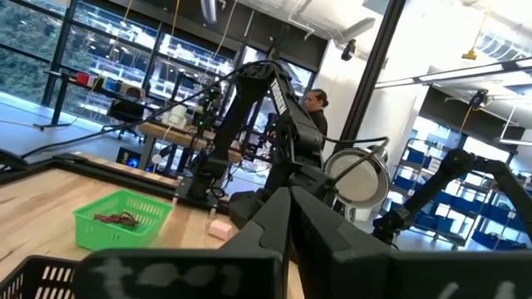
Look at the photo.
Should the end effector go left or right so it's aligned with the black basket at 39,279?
Looks like left.
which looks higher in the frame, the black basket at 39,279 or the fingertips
The fingertips are higher in the frame.
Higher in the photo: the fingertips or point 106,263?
In the photo, the fingertips appear higher than point 106,263.
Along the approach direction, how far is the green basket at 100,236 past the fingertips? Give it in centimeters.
25.3 cm from the fingertips.
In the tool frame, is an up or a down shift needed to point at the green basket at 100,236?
It's down in the gripper's frame.
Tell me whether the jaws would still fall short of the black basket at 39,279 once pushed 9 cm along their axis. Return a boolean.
true
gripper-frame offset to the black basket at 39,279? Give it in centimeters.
It's 26.5 cm to the left, 18.0 cm down and 13.4 cm forward.
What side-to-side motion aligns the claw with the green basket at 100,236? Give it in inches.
About 10.8 in to the left, I think.
